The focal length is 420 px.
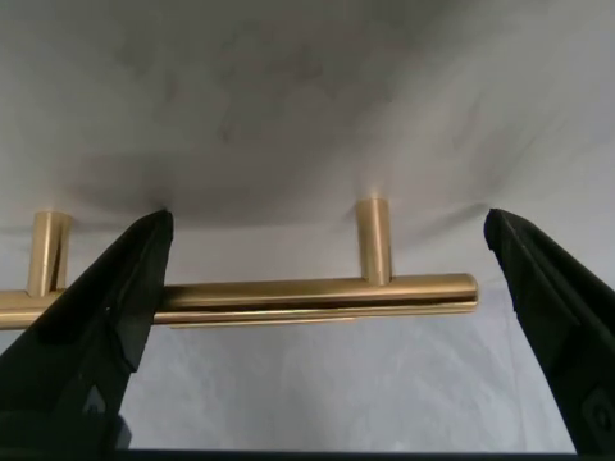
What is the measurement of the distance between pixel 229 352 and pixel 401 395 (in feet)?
0.690

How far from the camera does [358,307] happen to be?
0.438 ft

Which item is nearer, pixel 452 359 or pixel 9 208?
pixel 9 208

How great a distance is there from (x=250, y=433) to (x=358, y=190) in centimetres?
43.4

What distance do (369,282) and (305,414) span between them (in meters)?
0.406

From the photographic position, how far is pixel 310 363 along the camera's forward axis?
501mm

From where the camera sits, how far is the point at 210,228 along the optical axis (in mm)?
164

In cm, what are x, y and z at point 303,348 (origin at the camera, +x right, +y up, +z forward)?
(-0.5, -14.3, 50.5)

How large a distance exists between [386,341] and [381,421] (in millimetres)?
93

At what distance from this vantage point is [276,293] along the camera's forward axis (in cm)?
13.2

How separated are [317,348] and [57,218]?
1.328 feet

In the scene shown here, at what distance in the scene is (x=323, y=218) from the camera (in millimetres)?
160

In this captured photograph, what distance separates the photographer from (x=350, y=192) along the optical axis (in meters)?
0.138

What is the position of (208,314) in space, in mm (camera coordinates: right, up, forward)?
(-31, -26, 129)

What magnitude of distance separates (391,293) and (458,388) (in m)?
0.431

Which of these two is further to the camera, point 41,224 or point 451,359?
point 451,359

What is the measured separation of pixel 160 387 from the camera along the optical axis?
19.31 inches

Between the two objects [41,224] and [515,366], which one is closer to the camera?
[41,224]

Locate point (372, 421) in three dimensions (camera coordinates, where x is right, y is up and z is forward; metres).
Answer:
(0.076, -0.225, 0.491)

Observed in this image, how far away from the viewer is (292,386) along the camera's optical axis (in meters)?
0.495

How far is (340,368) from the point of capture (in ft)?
1.644
